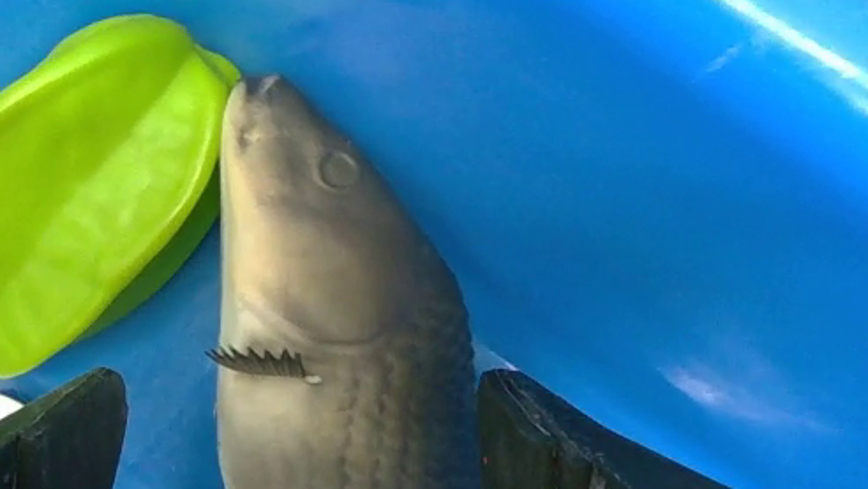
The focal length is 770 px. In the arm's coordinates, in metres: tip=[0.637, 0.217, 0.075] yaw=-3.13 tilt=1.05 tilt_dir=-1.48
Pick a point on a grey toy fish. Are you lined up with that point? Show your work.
Grey toy fish: pixel (350, 376)
Spot straight below the gripper: (300, 384)
Gap right in the picture ≈ 0.009 m
Gap up in the picture ≈ 0.002 m
Picture right, in the arm's axes = (cos(yaw), sin(yaw)) = (cos(-3.13), sin(-3.13)) = (-1.000, -0.012)
Picture up, in the arm's axes = (-sin(yaw), cos(yaw)) = (0.012, -1.000)
Move = gap right × picture right + gap up × picture up = 0.009 × (-1.000, -0.012) + 0.002 × (0.012, -1.000) = (-0.009, -0.002) m
New position = tip + move = (0.637, 0.217) + (-0.009, -0.002) = (0.628, 0.215) m
Length of the move = √((-0.009)² + (-0.002)²) = 0.009 m
Lined up (within 0.02 m)? 0.009 < 0.02, so yes
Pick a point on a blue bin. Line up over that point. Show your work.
Blue bin: pixel (738, 182)
Spot straight below the gripper: (300, 384)
Gap right in the picture ≈ 0.062 m
Gap up in the picture ≈ 0.020 m
Picture right, in the arm's axes = (cos(yaw), sin(yaw)) = (cos(-3.13), sin(-3.13)) = (-1.000, -0.012)
Picture up, in the arm's axes = (-sin(yaw), cos(yaw)) = (0.012, -1.000)
Move = gap right × picture right + gap up × picture up = 0.062 × (-1.000, -0.012) + 0.020 × (0.012, -1.000) = (-0.062, -0.021) m
New position = tip + move = (0.637, 0.217) + (-0.062, -0.021) = (0.575, 0.196) m
Length of the move = √((-0.062)² + (-0.021)²) = 0.065 m
Lined up to begin with (within 0.02 m)? 0.065 ≥ 0.02, so no
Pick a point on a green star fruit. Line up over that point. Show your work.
Green star fruit: pixel (59, 191)
Spot straight below the gripper: (300, 384)
Gap right in the picture ≈ -0.052 m
Gap up in the picture ≈ 0.042 m
Picture right, in the arm's axes = (cos(yaw), sin(yaw)) = (cos(-3.13), sin(-3.13)) = (-1.000, -0.012)
Picture up, in the arm's axes = (-sin(yaw), cos(yaw)) = (0.012, -1.000)
Move = gap right × picture right + gap up × picture up = -0.052 × (-1.000, -0.012) + 0.042 × (0.012, -1.000) = (0.053, -0.041) m
New position = tip + move = (0.637, 0.217) + (0.053, -0.041) = (0.690, 0.176) m
Length of the move = √(0.053² + (-0.041)²) = 0.067 m
Lined up to begin with (within 0.02 m)? 0.067 ≥ 0.02, so no
